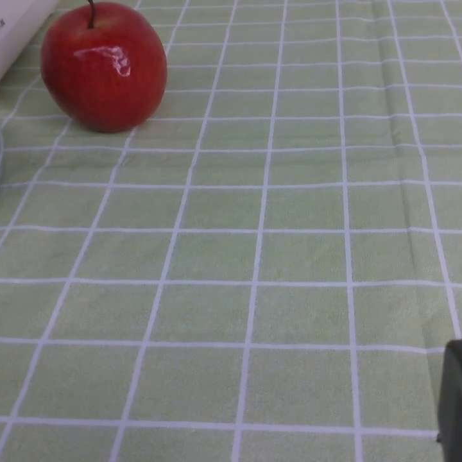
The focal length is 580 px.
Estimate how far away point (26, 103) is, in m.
0.44
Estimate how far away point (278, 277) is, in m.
0.30
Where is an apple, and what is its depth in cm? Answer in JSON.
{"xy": [103, 63], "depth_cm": 35.8}
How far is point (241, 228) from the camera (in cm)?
32.7
